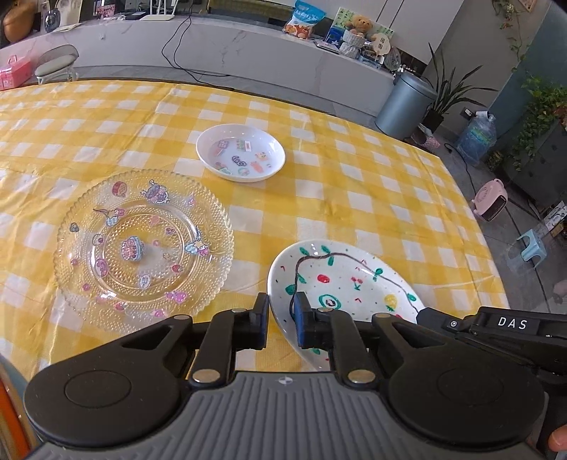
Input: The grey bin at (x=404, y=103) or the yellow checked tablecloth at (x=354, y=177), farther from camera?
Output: the grey bin
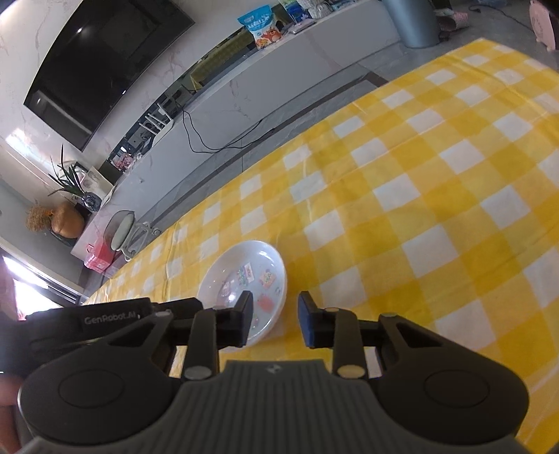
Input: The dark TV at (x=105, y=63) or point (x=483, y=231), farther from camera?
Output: the dark TV at (x=105, y=63)
